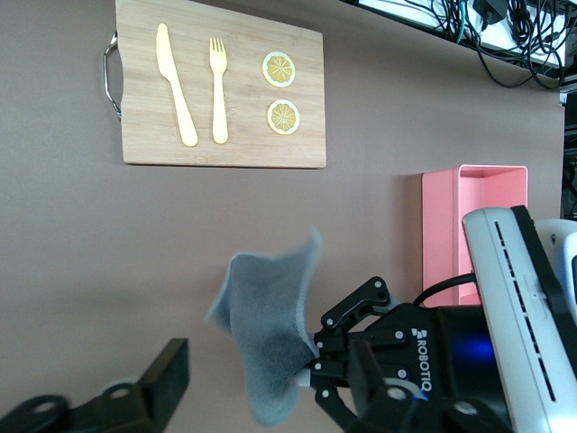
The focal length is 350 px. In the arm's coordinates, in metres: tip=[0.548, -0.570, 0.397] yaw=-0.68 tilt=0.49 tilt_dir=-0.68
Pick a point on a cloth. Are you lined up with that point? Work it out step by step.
Cloth: at (266, 334)
Going straight down, the gripper lands at: (155, 242)
Gap right in the picture ≈ 0.020 m
Gap up in the picture ≈ -0.013 m
Picture right, in the arm's axes = (cos(yaw), sin(yaw)) = (cos(-0.68), sin(-0.68)) = (0.778, -0.629)
Picture up, in the arm's axes = (-sin(yaw), cos(yaw)) = (0.629, 0.778)
Move = gap right × picture right + gap up × picture up = 0.020 × (0.778, -0.629) + (-0.013) × (0.629, 0.778) = (0.007, -0.023) m
Goal = tip + move = (0.548, -0.570) + (0.007, -0.023) = (0.555, -0.593) m
Distance to move = √(0.007² + (-0.023)²) = 0.024 m
Lined up (within 0.02 m)? 0.024 ≥ 0.02, so no
